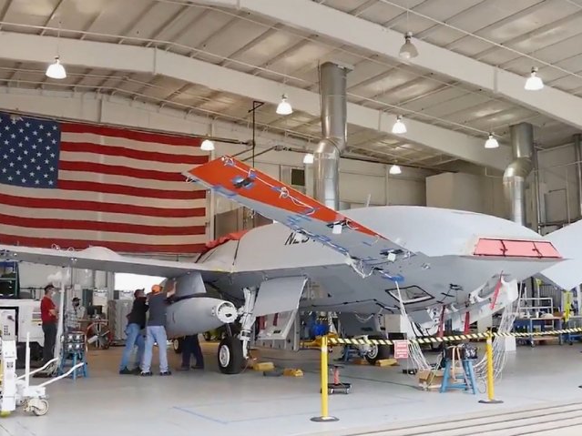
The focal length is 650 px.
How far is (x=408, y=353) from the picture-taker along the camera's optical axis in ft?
25.6

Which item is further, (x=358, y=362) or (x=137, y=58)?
(x=137, y=58)

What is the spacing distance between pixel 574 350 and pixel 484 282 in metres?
8.00

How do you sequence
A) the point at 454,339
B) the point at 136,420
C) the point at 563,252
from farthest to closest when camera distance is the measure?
the point at 563,252 → the point at 454,339 → the point at 136,420

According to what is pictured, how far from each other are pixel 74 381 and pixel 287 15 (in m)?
7.43

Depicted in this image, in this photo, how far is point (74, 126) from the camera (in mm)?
18357

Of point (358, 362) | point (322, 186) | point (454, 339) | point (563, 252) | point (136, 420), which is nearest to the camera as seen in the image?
point (136, 420)

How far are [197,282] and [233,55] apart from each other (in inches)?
278

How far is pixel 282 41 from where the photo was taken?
48.5ft

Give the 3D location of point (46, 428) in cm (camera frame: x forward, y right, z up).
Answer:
(584, -218, -188)

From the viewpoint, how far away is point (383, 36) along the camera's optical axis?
1339 centimetres

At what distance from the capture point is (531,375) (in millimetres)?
9626

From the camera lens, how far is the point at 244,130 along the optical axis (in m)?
22.1

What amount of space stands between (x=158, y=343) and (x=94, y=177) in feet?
31.3

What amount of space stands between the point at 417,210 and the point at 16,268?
12.2 metres

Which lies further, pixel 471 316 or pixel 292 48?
pixel 292 48

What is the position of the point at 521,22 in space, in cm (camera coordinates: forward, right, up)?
(1306, 469, 398)

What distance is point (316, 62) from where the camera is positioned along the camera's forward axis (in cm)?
1579

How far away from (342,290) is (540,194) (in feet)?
47.7

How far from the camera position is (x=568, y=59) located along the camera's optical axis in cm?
1469

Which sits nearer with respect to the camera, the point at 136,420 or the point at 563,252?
the point at 136,420

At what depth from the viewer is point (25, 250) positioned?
9.75 m

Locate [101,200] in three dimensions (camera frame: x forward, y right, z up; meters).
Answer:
(18.56, -5.38, 0.49)
